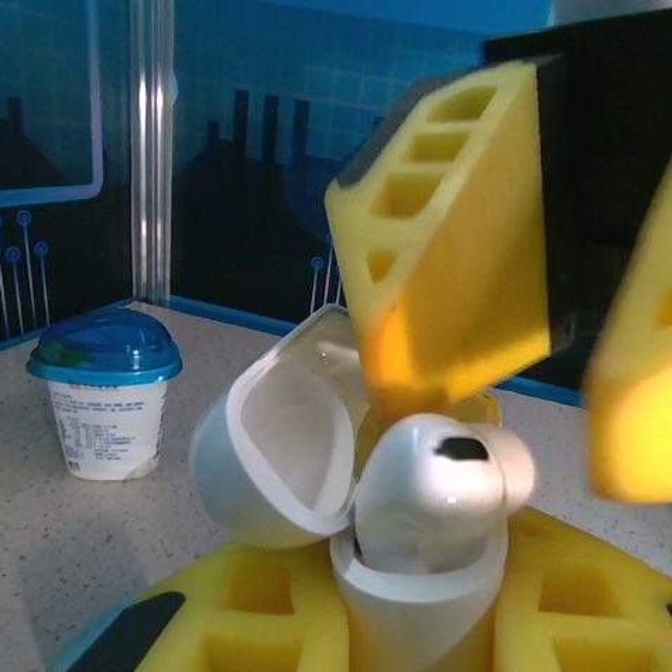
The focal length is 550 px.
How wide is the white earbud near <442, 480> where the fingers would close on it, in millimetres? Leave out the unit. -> 22
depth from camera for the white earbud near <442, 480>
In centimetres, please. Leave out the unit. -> 5.9
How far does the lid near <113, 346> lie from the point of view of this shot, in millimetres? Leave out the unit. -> 396
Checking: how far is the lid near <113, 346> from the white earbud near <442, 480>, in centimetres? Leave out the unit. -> 40.4
